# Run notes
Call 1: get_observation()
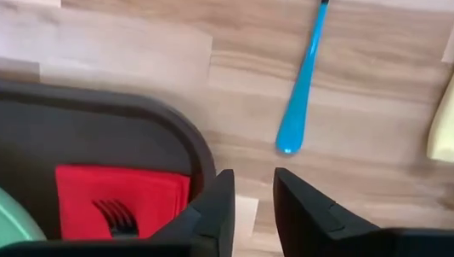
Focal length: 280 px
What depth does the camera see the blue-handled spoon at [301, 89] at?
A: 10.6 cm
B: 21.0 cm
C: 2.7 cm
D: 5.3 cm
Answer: B
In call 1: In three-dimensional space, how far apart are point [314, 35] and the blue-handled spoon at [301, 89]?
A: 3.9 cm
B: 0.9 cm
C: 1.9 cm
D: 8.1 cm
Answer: A
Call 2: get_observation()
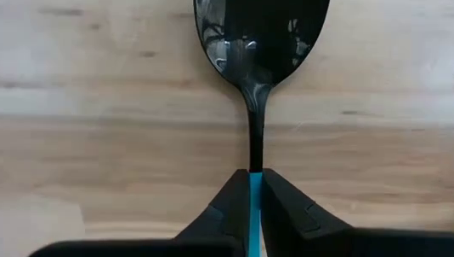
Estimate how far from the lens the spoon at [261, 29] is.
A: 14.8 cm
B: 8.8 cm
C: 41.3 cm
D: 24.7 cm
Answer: B
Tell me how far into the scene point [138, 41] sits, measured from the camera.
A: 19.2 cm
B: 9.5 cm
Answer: B
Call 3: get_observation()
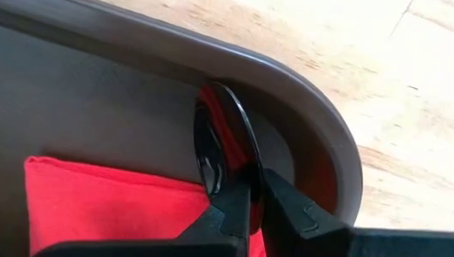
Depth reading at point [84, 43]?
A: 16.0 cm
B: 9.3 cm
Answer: B
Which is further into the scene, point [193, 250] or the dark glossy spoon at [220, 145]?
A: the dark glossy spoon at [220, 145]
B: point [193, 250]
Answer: A
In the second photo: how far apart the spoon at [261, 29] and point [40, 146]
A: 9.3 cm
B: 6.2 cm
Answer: A
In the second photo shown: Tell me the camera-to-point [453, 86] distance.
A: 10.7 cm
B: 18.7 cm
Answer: A
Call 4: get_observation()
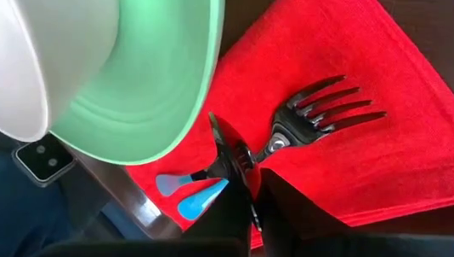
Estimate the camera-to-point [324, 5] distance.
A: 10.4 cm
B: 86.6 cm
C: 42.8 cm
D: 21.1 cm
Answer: A
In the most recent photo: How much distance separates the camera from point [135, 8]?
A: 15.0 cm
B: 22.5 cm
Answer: A
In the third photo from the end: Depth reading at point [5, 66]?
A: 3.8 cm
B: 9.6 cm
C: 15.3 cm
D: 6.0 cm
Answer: B
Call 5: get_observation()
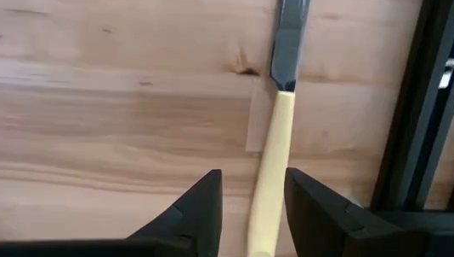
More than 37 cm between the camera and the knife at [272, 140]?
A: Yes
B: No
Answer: B
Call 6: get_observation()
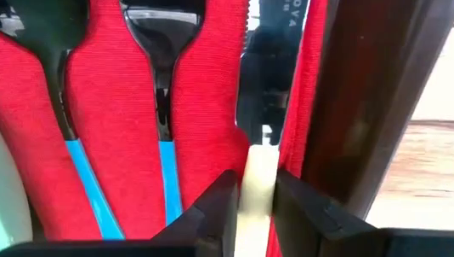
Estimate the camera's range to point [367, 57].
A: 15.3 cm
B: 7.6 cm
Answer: B
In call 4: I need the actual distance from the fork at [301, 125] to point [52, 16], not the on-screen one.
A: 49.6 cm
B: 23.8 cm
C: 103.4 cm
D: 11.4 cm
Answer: D
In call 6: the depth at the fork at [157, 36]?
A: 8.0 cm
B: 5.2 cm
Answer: A
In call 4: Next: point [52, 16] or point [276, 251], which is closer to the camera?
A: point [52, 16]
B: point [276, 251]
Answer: B
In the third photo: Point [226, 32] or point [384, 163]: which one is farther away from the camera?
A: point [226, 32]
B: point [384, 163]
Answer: B
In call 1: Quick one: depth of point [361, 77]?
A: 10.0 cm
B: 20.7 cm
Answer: B
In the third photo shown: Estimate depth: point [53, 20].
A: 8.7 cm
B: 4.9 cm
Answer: A
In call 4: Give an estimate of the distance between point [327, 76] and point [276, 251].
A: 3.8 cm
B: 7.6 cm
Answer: B
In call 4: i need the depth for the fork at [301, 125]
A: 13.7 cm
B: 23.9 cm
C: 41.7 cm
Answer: A
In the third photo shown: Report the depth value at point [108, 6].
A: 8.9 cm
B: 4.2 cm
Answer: A
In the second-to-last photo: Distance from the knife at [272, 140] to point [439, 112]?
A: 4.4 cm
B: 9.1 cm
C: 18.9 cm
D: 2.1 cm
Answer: B
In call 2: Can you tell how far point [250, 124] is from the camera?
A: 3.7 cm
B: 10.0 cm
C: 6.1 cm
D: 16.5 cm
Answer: B
